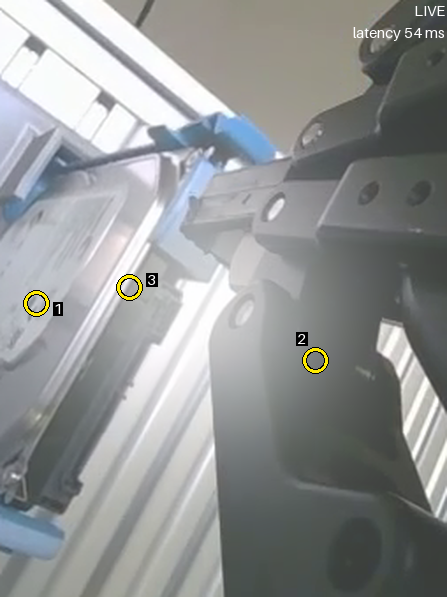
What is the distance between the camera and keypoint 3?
6.8 inches
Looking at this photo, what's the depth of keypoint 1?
8.0 inches
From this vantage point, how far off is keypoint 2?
4.2 inches
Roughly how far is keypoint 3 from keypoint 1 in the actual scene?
1.7 inches
